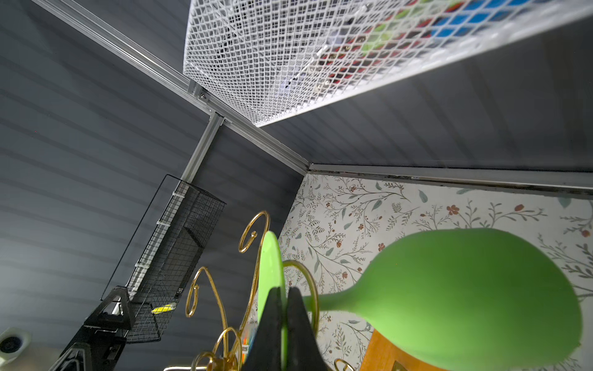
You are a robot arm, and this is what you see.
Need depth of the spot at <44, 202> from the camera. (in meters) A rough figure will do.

0.52 meters

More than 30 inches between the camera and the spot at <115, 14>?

No

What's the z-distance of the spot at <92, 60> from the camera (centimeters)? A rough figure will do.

54 centimeters

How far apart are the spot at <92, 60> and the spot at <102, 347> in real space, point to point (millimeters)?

617 millimeters

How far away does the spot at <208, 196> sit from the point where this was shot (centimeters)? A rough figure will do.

69 centimeters

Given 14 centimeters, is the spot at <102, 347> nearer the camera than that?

No

